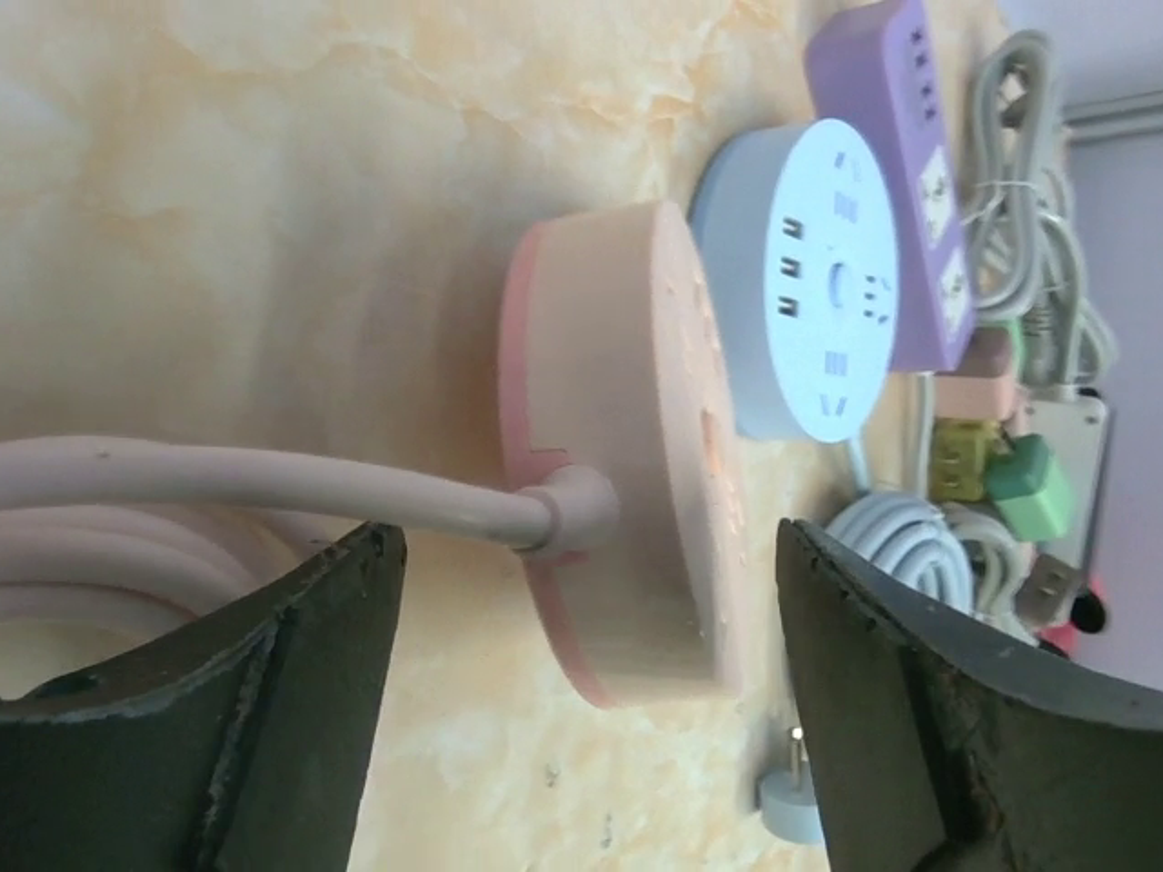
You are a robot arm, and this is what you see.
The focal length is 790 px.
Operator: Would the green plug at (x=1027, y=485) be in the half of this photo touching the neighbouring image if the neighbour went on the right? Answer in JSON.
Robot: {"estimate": "yes"}
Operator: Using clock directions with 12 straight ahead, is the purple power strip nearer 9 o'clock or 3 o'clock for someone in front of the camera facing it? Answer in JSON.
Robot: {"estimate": "9 o'clock"}
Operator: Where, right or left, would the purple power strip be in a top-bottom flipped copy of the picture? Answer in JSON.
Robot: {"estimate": "right"}
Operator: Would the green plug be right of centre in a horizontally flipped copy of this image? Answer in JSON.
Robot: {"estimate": "no"}
